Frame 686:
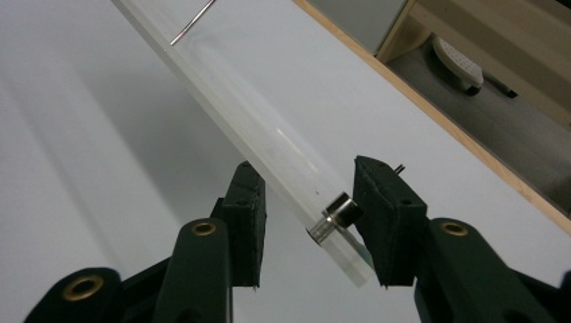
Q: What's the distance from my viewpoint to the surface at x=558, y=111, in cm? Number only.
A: 109.5
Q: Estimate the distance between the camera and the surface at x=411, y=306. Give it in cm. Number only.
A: 25.3
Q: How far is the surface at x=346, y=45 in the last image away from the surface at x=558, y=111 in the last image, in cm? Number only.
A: 110.4
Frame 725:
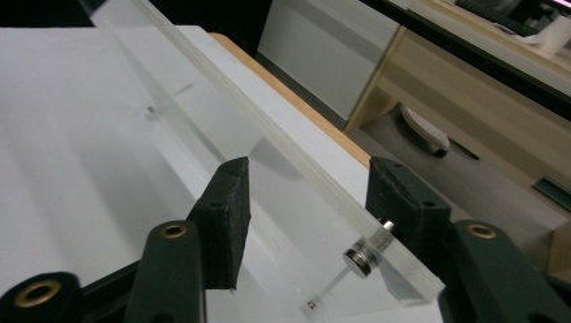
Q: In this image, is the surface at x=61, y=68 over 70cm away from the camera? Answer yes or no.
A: no
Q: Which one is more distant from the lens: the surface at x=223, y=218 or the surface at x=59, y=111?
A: surface at x=59, y=111
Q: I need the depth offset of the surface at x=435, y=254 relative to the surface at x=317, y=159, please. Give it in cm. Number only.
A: -34.9
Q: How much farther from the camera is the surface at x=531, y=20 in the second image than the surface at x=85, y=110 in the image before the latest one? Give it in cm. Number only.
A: 94.9
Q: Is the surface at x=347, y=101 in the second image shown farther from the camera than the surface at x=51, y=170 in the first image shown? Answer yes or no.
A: yes
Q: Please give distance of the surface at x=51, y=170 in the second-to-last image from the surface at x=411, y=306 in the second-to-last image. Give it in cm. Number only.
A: 32.6
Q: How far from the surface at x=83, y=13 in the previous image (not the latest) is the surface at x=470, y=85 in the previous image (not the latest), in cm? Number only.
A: 186.1
